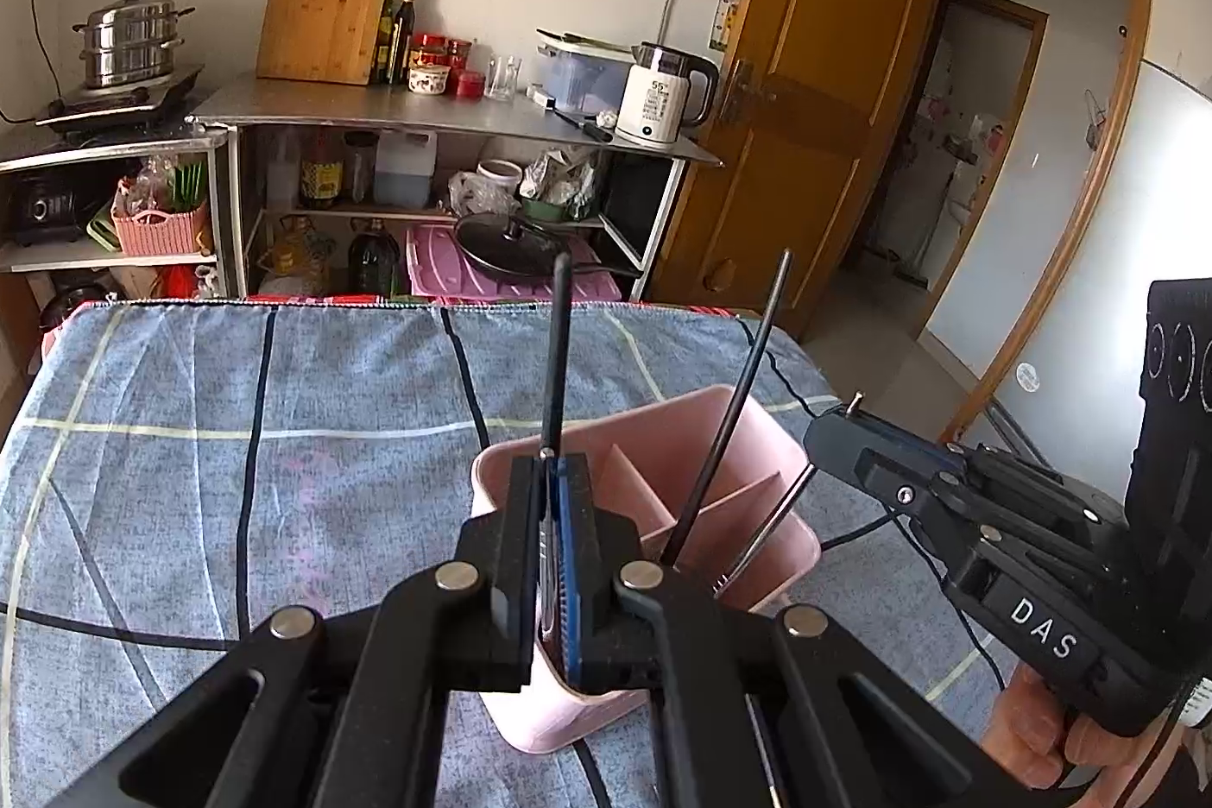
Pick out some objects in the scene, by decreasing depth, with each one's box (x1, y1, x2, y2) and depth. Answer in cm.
- dark glass bottle: [348, 219, 401, 297]; 143.5 cm
- clear plastic container: [374, 131, 438, 209]; 129.5 cm
- black pot lid: [455, 213, 565, 278]; 126.9 cm
- clear plastic container: [343, 131, 379, 204]; 125.4 cm
- red lidded jar: [453, 70, 485, 98]; 123.9 cm
- clear plastic container: [539, 35, 634, 115]; 122.8 cm
- red lidded jar: [408, 33, 450, 68]; 119.1 cm
- clear plastic container: [266, 128, 300, 209]; 118.0 cm
- white electric kettle: [616, 43, 719, 149]; 108.5 cm
- pink plastic basket: [112, 200, 213, 257]; 85.5 cm
- pink plastic basket: [472, 386, 820, 753]; 23.8 cm

